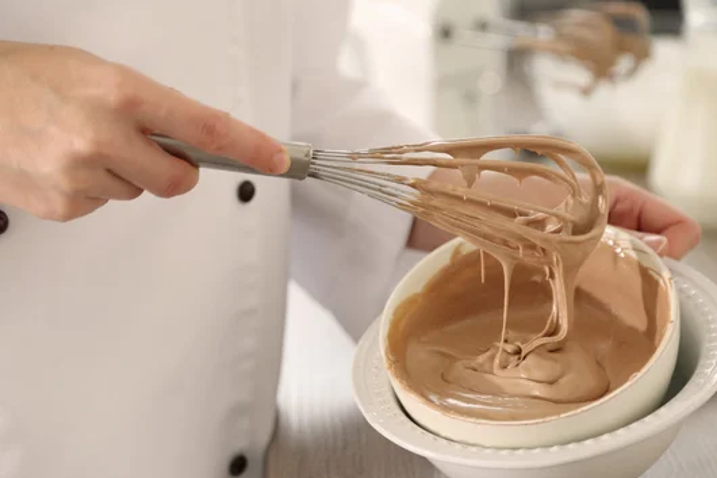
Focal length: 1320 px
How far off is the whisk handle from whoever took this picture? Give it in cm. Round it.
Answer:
61
